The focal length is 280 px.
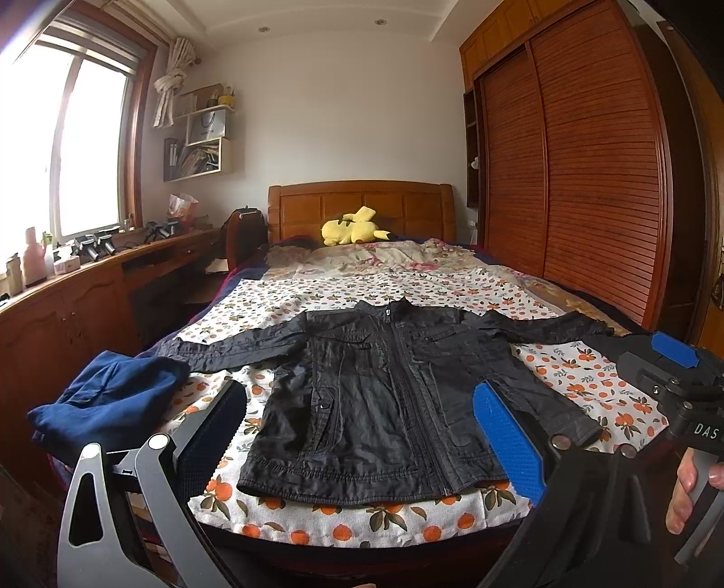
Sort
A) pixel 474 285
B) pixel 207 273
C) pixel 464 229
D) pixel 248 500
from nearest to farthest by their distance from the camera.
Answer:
pixel 248 500 → pixel 474 285 → pixel 207 273 → pixel 464 229

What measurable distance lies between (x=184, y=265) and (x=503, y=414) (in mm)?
1948

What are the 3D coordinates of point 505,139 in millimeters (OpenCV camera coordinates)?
(929, -1053, 1377)

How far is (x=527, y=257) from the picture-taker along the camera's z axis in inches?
52.65

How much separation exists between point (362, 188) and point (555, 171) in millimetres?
1457

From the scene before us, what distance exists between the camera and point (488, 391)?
9.8cm

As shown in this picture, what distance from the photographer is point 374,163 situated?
2075 millimetres

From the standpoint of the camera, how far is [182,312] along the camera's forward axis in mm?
1294

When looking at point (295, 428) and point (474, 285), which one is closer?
point (295, 428)

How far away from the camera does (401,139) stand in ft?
6.622

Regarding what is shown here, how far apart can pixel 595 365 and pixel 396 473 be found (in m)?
0.554

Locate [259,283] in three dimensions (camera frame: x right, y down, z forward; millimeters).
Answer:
(-491, -102, 1301)

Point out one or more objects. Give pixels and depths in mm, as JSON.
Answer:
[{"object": "black jacket", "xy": [385, 398], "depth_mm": 469}, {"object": "bed", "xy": [344, 520], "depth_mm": 245}]

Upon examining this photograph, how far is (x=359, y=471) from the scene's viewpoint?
31.4 centimetres

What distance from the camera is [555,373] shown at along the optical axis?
20.06 inches

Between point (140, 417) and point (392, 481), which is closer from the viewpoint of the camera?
point (392, 481)

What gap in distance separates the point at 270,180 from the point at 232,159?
40.8cm

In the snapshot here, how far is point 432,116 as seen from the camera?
1.953 m
